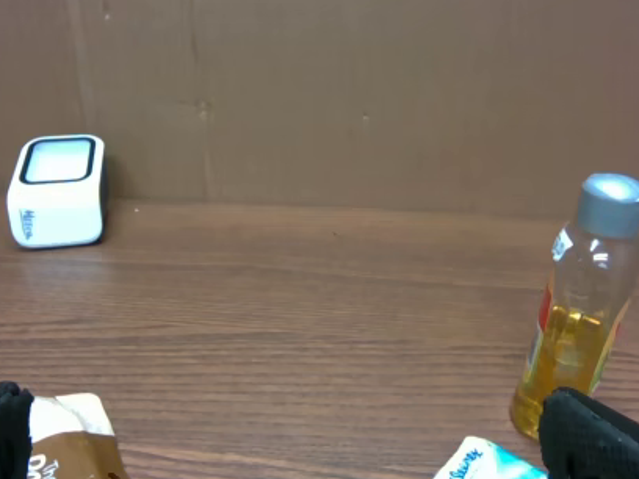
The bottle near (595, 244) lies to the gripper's right.
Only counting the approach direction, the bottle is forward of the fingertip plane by 16.5 cm.
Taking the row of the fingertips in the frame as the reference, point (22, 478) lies below it.
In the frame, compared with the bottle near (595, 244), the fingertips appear lower.
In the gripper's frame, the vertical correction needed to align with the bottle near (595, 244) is 4.8 cm down.
